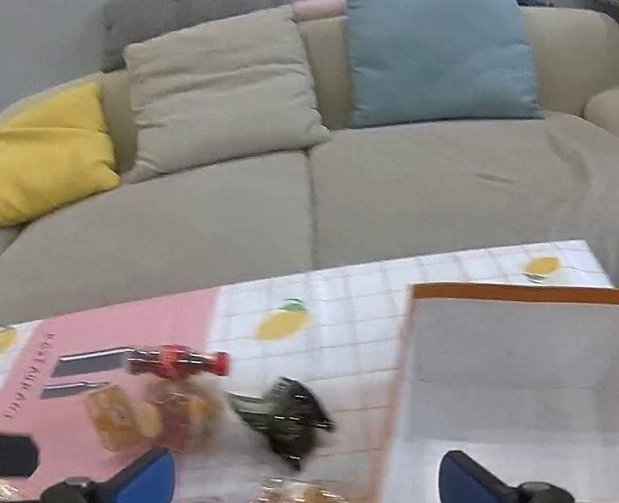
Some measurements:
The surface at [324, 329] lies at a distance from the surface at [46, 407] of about 13.6 in.
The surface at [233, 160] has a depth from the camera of 43.6 in.
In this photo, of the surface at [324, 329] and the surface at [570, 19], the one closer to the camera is the surface at [324, 329].
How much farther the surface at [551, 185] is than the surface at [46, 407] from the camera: 10.0 in.
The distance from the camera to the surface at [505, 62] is 43.2 in.
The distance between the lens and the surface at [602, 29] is 47.2 in.
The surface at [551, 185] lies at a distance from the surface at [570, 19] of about 30.8 in.
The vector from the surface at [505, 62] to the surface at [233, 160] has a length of 26.5 in.
